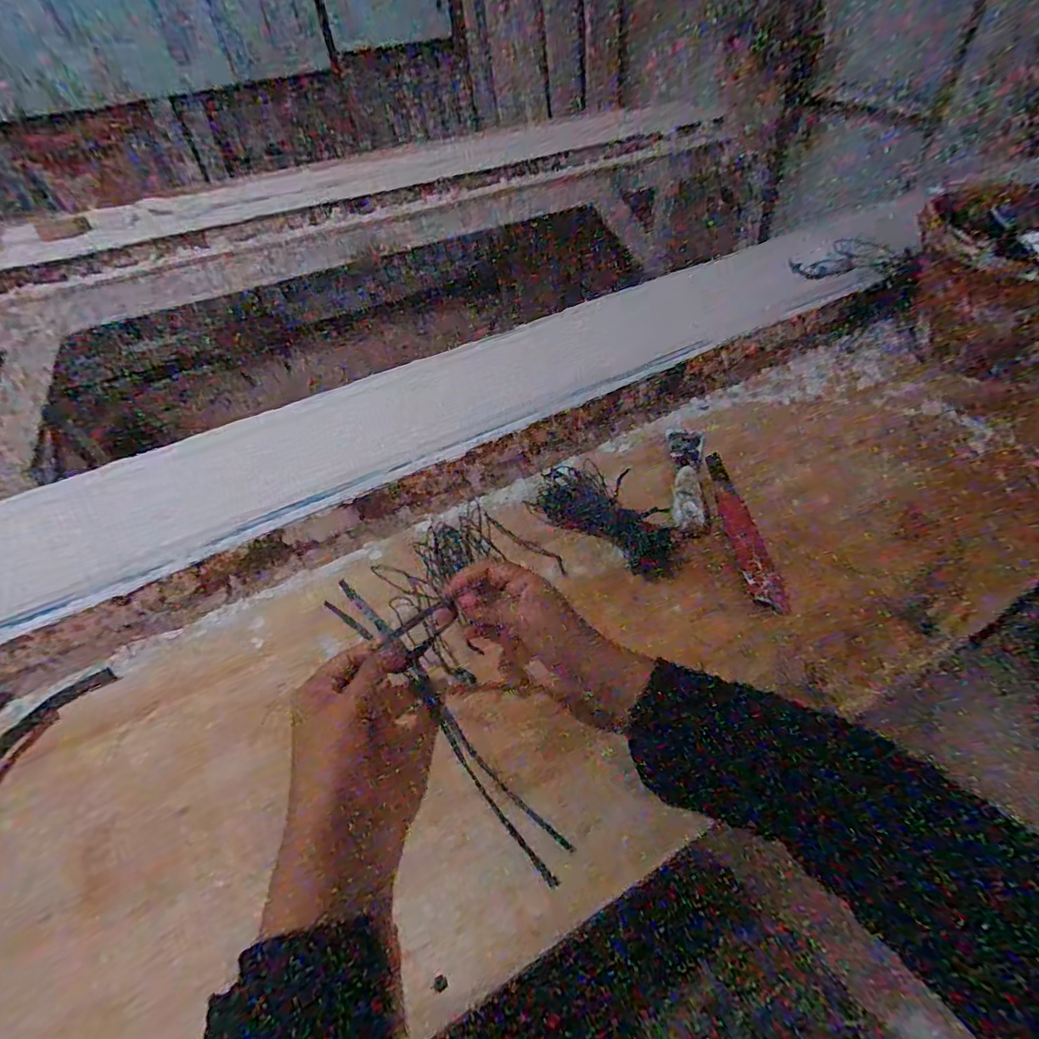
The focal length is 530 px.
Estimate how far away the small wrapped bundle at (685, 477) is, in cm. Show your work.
Opposite edges: (684, 429), (690, 534)
True size across the view ≈ 11.8 cm
Apparent size = √((690 − 684)² + (534 − 429)²) = 105 px
Depth = focal length × true size ÷ apparent size = 530 × 11.8 ÷ 105 = 59.6 cm
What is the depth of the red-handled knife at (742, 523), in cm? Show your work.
Opposite edges: (706, 456), (780, 614)
True size across the view ≈ 17.7 cm
Apparent size = √((780 − 706)² + (614 − 456)²) = 174 px
Depth = focal length × true size ÷ apparent size = 530 × 17.7 ÷ 174 = 53.9 cm
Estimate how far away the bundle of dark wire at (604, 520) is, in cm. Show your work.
Opposite edges: (541, 473), (675, 551)
True size across the view ≈ 15.9 cm
Apparent size = √((675 − 541)² + (551 − 473)²) = 155 px
Depth = focal length × true size ÷ apparent size = 530 × 15.9 ÷ 155 = 54.4 cm
